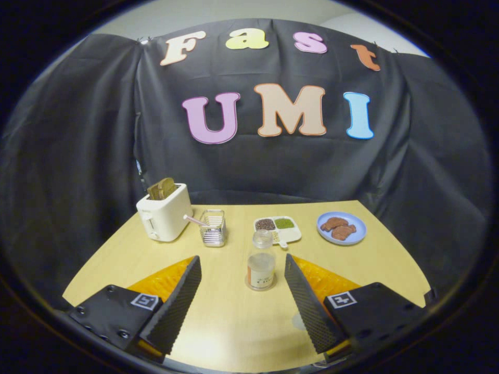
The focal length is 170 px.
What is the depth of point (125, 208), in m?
0.795
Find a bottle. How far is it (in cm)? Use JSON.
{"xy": [260, 268], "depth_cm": 30.8}
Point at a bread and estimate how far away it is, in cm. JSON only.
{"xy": [161, 189], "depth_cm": 52.8}
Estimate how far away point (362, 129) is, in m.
0.710
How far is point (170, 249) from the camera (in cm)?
48.3
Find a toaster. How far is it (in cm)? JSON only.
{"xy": [164, 218], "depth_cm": 47.5}
